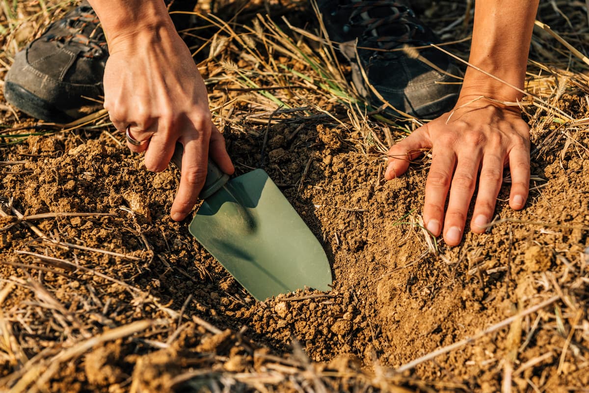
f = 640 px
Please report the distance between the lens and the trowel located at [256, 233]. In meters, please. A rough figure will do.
The depth is 0.62 meters.
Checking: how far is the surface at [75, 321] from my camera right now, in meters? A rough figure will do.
Depth: 0.48 meters.
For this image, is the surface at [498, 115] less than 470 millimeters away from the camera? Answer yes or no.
no
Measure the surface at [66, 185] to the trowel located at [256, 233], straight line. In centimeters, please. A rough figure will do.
Looks like 18 centimeters.
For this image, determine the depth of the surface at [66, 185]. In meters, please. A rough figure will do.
0.60 meters from the camera.
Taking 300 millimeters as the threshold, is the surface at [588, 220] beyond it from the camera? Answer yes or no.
yes
